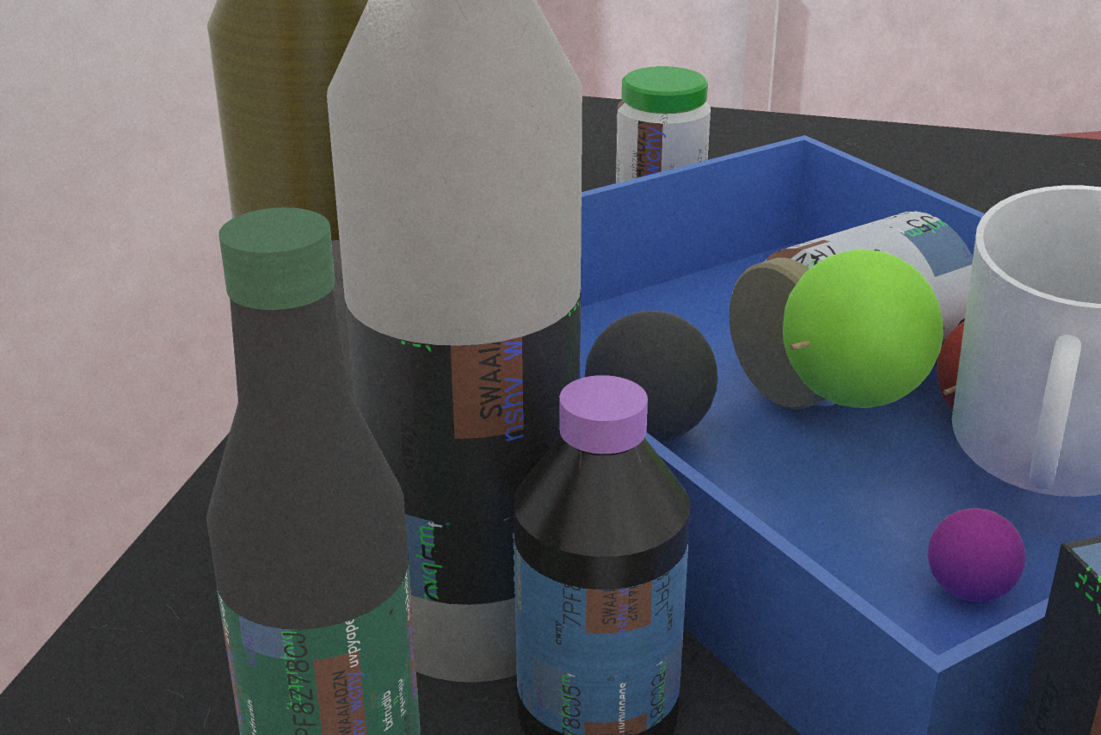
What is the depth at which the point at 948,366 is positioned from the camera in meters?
0.69

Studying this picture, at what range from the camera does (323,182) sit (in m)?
0.54

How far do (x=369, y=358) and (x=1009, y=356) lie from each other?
268 millimetres

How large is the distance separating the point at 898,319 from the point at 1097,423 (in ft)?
0.30

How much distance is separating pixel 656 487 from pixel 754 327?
0.860 feet

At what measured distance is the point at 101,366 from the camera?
3.200 feet

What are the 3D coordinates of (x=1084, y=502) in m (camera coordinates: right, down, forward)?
(0.254, 0.064, 0.651)

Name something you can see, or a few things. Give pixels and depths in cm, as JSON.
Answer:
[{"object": "mug", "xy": [1035, 343], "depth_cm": 55.7}]

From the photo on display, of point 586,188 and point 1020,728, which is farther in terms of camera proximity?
point 586,188

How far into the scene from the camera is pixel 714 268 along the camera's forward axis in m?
0.87

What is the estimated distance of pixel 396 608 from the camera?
16.68 inches

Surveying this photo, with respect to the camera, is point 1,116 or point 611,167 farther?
point 611,167

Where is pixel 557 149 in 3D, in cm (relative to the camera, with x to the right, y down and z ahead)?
(0.2, -7.3, 45.7)

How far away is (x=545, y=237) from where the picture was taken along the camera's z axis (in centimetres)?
46.7

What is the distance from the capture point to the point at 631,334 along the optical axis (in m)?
0.67

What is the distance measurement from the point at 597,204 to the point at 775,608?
34.5 cm

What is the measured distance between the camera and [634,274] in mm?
840

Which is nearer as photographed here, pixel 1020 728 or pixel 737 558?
pixel 1020 728
